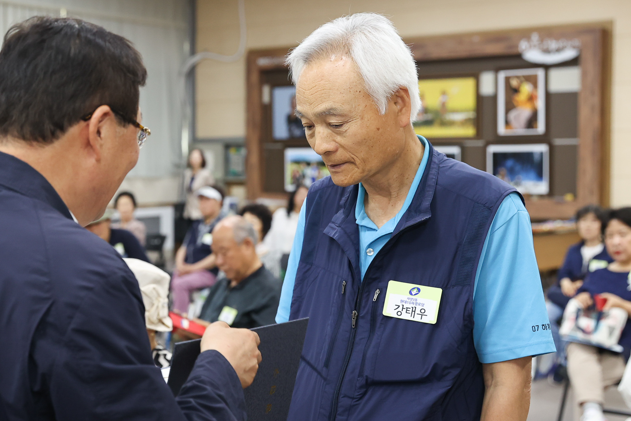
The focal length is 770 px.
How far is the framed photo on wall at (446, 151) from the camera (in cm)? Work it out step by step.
Edge pixels: (433, 148), (461, 148)
Actual size ≈ 33.0 cm
Size in the image = 461 − 433 = 28 px
Depth = focal length × actual size / size in the image = 770 × 33.0 / 28 = 907.5 cm
